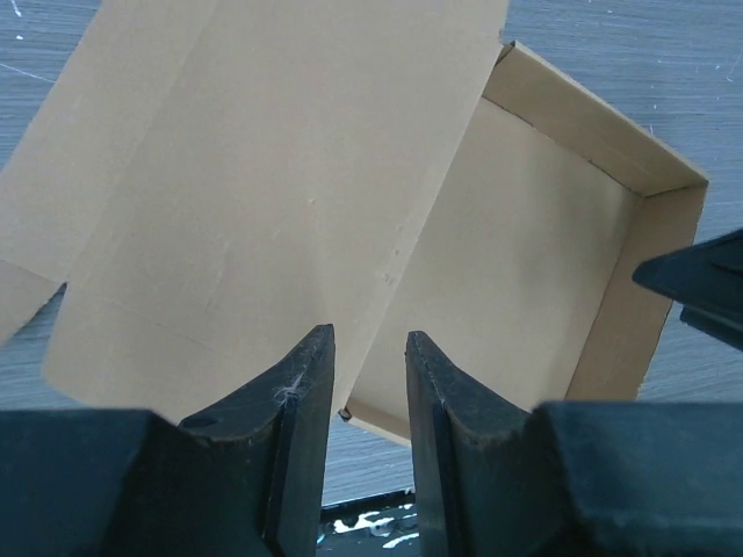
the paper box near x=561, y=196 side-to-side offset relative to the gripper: 156 mm right.
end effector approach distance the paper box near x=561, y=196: 207 mm.
